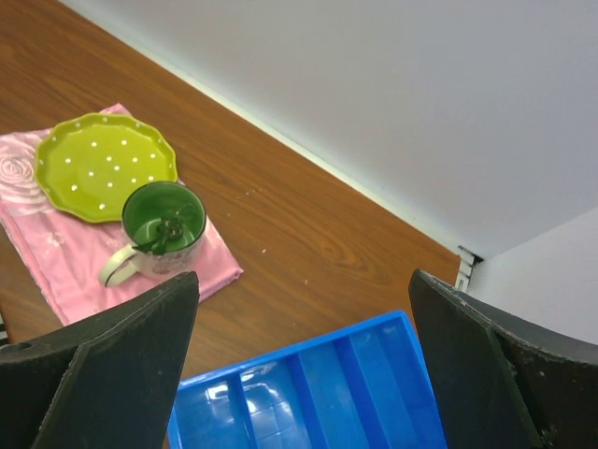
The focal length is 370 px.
**what is distance of pixel column 462, row 273 to the camera
[centimetres] Number only.**
75.5

**what is distance of pixel column 159, row 381 to the camera
[centimetres] Number only.**
10.9

**what is distance of pixel column 325, row 83 to the camera
[centimetres] Number only.**
62.9

**what is distance of pixel column 440, row 337 to the camera
[centimetres] Number only.**
11.5

**what is distance of pixel column 386, row 407 to the camera
[centimetres] Number only.**
55.2

